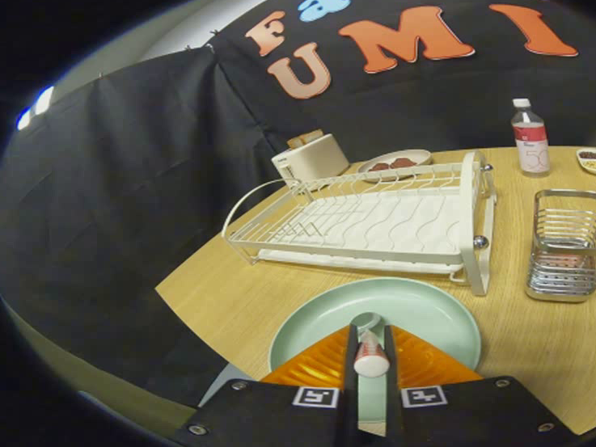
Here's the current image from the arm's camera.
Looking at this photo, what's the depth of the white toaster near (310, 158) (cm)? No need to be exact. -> 69 centimeters
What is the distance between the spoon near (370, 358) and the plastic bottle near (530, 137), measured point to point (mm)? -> 441 millimeters
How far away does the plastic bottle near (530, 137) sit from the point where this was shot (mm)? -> 277 millimeters
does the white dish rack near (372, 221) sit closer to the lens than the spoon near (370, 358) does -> No
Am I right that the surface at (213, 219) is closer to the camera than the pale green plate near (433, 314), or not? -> No
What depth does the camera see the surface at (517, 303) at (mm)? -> 186 millimeters
